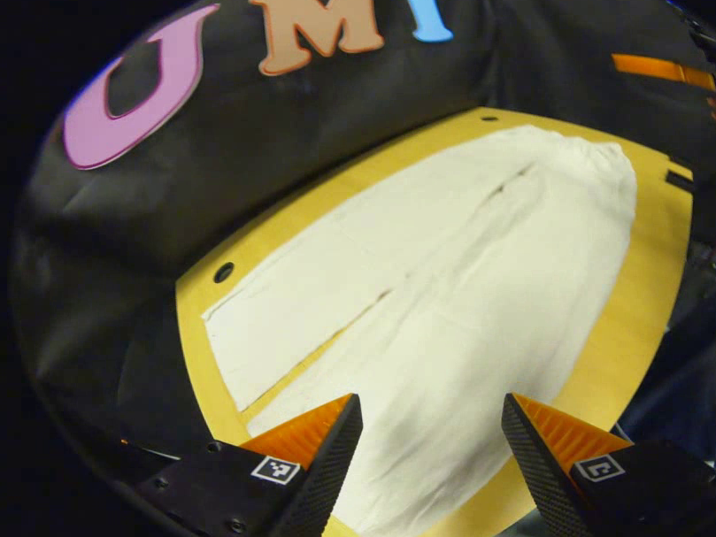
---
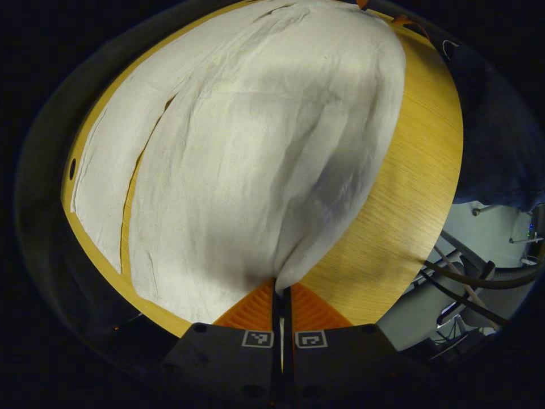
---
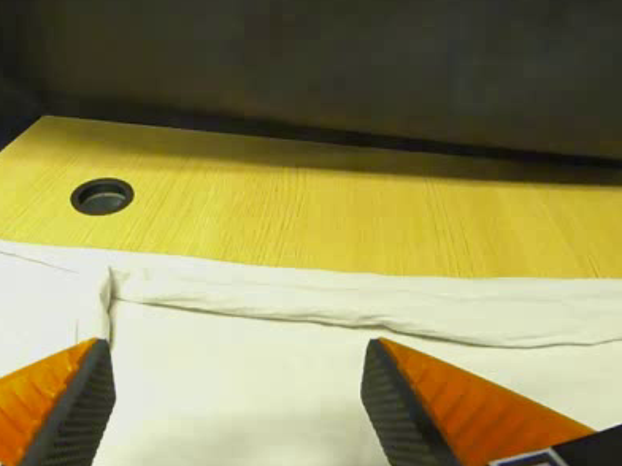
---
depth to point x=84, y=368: 123 millimeters
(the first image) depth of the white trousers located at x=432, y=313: 277 millimeters
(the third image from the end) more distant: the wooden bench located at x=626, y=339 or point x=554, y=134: Point x=554, y=134
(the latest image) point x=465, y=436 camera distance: 99 millimeters
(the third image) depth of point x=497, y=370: 266 millimeters
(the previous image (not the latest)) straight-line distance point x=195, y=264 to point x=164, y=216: 56 millimeters
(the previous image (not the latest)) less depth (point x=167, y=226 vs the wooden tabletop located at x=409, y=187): The wooden tabletop located at x=409, y=187
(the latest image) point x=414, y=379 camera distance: 126 millimeters
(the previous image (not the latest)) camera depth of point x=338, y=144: 115 millimeters
